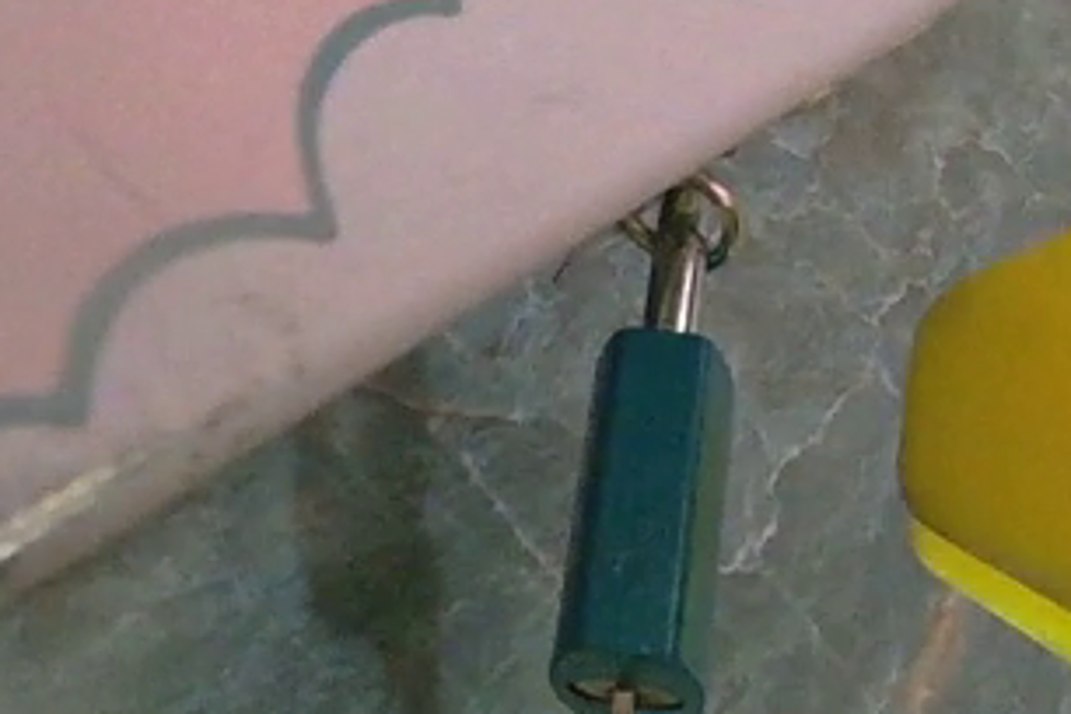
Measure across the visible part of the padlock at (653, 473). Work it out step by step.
Physical span ≈ 1.1 cm
Opposite edges: (582, 464), (725, 482)
Span in pixels = √((725 − 582)² + (482 − 464)²) = 144 px
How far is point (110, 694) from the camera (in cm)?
11.2
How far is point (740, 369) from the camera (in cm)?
16.9
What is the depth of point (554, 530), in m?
0.144
